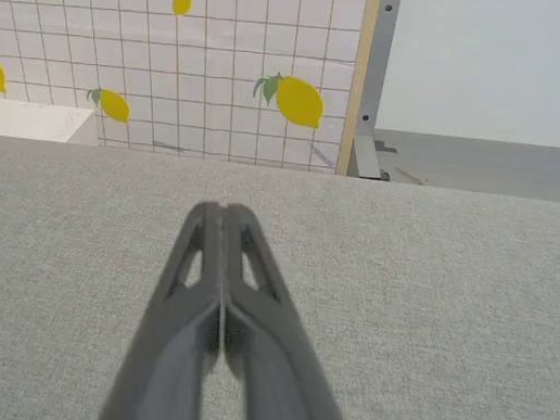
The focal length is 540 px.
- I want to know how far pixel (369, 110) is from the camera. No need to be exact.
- 1.08 m.
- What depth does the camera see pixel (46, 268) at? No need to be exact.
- 0.30 m.
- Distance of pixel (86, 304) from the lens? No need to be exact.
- 0.28 m.
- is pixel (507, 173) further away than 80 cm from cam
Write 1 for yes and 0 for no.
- 1
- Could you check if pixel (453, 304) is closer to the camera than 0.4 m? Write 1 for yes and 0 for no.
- 1
